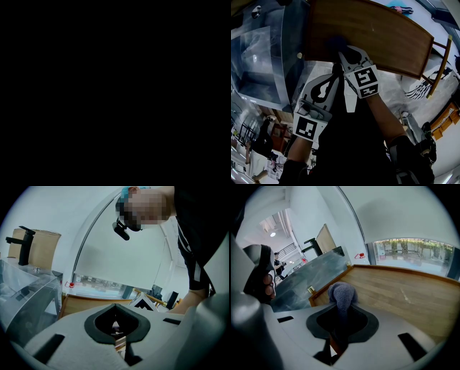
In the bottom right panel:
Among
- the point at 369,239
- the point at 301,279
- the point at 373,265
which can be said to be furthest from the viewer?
the point at 369,239

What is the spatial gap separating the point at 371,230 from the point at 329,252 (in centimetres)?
35.2

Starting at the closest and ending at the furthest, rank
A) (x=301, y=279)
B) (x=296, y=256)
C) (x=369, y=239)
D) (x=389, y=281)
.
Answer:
1. (x=389, y=281)
2. (x=301, y=279)
3. (x=369, y=239)
4. (x=296, y=256)

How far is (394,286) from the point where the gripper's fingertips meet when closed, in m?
0.155

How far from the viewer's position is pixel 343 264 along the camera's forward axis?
313 mm

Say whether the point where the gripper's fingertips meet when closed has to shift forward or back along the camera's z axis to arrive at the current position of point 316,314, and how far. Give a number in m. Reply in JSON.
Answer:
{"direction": "back", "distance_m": 0.050}

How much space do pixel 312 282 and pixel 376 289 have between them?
0.814 feet

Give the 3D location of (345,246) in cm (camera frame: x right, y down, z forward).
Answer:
(-0.1, -18.8, 30.8)

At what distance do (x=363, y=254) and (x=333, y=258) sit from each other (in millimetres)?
211

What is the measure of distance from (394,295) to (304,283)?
314 millimetres

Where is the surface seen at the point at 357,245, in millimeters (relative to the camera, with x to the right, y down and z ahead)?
(92, -242, 377)

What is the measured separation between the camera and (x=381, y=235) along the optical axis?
0.274 meters

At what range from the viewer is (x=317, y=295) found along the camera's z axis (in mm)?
191

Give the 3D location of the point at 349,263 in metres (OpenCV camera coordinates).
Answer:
(0.021, -0.073, 0.302)

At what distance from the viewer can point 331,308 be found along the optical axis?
0.076m

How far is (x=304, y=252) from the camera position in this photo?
13.63 inches

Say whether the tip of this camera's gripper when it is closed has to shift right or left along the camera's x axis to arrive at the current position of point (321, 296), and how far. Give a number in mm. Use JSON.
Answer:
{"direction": "left", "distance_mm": 85}

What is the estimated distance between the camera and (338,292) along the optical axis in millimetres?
94

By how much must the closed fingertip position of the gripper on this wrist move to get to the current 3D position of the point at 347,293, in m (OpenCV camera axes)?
(0.011, -0.023, -0.014)

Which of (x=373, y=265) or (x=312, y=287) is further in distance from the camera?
(x=373, y=265)

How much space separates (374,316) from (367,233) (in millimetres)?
491

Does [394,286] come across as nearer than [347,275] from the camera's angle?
Yes

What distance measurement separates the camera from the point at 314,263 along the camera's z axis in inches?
8.31

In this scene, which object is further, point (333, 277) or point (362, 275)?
point (333, 277)

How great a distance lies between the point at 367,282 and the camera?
0.183 m

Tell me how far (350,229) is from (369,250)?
0.833 ft

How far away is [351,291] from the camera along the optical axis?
0.097 m
